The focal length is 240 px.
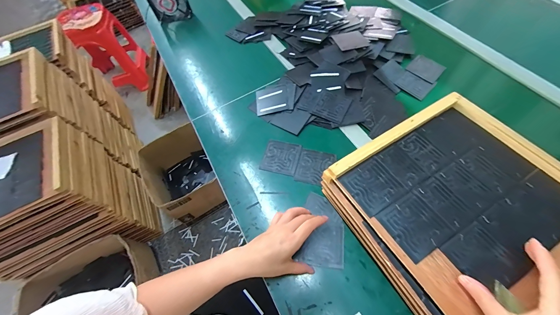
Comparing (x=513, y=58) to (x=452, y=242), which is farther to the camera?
(x=513, y=58)

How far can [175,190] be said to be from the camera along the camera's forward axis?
1250 millimetres

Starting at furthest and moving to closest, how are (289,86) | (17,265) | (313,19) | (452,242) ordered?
(17,265) → (313,19) → (289,86) → (452,242)

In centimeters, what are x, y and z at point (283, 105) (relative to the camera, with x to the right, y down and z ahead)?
(0.8, -13.0, 59.5)

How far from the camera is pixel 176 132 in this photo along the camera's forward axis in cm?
117.8

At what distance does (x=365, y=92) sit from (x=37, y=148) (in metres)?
1.008

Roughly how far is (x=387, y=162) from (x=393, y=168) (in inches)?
0.55

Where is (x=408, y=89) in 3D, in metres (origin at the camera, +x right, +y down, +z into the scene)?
(0.322, -0.171, 0.594)

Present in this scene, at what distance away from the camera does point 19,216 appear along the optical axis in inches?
27.10

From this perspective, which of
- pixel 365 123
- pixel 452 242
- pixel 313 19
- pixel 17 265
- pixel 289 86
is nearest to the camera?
pixel 452 242

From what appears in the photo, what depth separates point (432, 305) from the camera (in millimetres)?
314

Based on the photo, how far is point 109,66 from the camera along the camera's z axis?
5.960 feet

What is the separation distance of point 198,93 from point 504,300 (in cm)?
71.8

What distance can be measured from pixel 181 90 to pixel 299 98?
1.159ft

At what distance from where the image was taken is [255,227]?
46.7 cm

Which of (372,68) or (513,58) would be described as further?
(513,58)

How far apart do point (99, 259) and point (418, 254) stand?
1191 millimetres

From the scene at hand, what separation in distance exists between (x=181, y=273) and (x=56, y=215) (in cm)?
66.4

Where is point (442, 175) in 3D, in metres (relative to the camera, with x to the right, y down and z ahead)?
(0.263, 0.030, 0.384)

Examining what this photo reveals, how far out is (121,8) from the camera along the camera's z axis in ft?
5.686

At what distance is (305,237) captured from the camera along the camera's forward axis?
0.383 m

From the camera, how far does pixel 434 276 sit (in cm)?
31.6

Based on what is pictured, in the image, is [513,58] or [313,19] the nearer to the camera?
[313,19]
